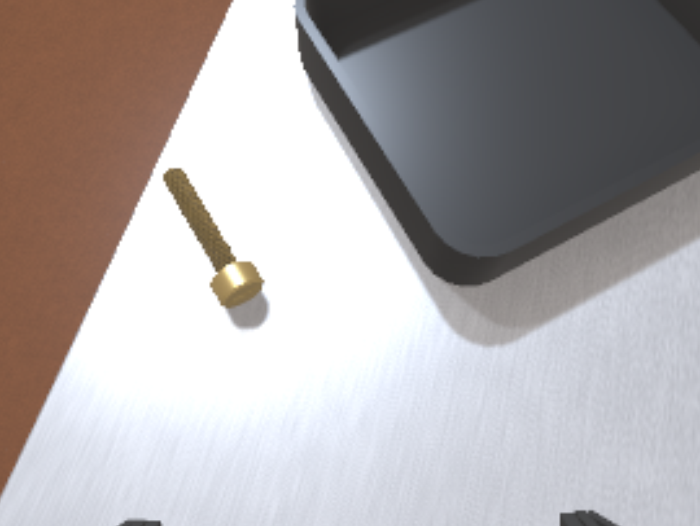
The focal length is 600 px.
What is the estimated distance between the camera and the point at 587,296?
1.262 ft

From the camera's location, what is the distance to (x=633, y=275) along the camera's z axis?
15.34 inches

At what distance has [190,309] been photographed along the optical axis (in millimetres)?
382

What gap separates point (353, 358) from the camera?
0.371 metres

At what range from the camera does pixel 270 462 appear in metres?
0.350

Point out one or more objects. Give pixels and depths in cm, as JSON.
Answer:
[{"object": "bolt", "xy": [232, 273], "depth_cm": 35.8}, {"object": "bin", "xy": [540, 68], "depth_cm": 44.3}]

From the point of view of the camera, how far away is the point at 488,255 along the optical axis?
338mm
